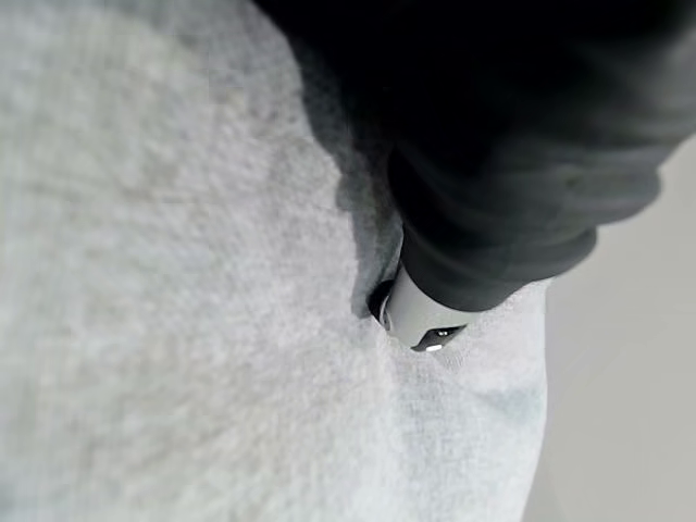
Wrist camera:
**Question:** Let me know the depth of the point at (200, 363). I need it in inches. A rough figure will do. Leave out the unit.
**Answer:** 3

**Question:** Say how far the point at (122, 256) is from the point at (198, 148). I need it in inches. A rough figure will do. Leave out the unit.
**Answer:** 1

**Question:** Could you estimate how far the point at (196, 399) is from the camera, in inches? A rough figure will do. Leave out the unit.
**Answer:** 3

**Question:** Can you estimate how far the point at (568, 201) is from the point at (162, 332), in inches? A rough figure will do. Leave out the unit.
**Answer:** 3

**Question:** How far away does the point at (198, 148) sit from the point where this was shot, in inches? A rough figure will do. Leave out the unit.
**Answer:** 3

